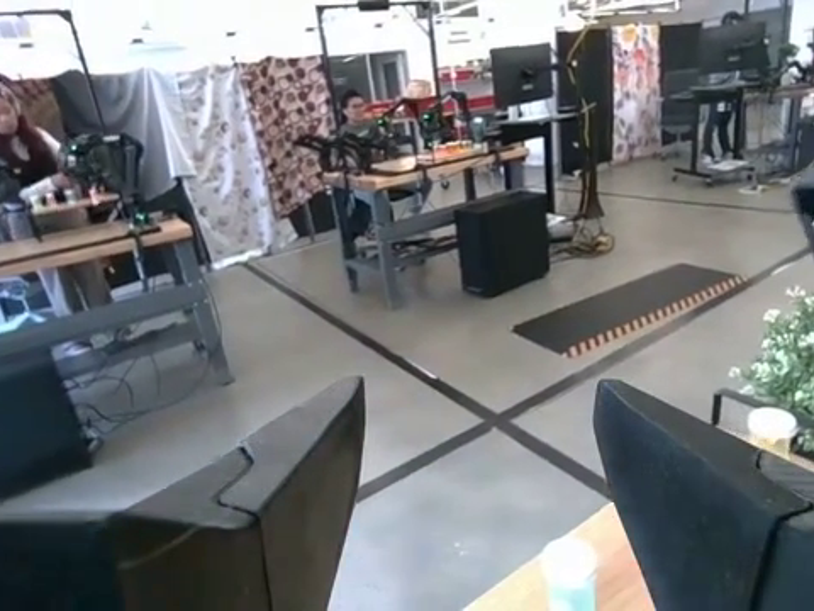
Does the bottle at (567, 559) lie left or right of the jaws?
Right, judging by the image.
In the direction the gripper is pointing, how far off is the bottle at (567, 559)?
Still 4.8 inches.
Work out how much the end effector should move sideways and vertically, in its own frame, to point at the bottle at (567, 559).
The gripper should go 2.1 inches right and 6.2 inches down.
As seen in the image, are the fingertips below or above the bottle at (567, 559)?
The fingertips appear above the bottle at (567, 559) in the image.
